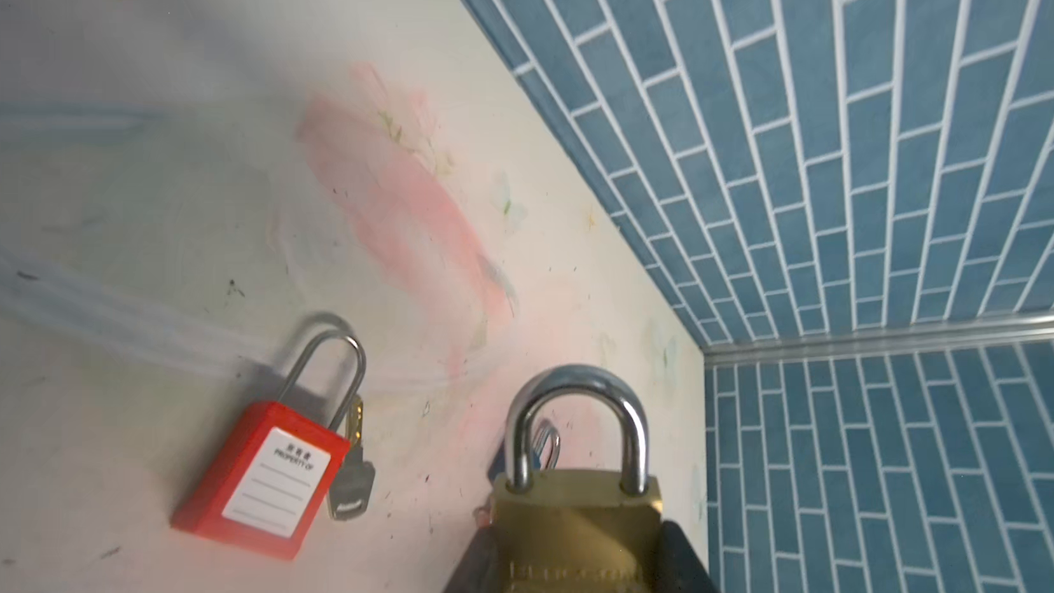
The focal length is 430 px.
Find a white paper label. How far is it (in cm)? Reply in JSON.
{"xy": [275, 490], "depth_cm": 16.4}
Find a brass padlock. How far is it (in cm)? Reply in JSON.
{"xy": [575, 520], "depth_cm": 8.7}
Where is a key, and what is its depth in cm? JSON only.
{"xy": [355, 477], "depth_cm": 21.1}
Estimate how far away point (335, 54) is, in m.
0.236
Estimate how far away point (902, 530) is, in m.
0.623
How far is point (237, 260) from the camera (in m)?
0.182
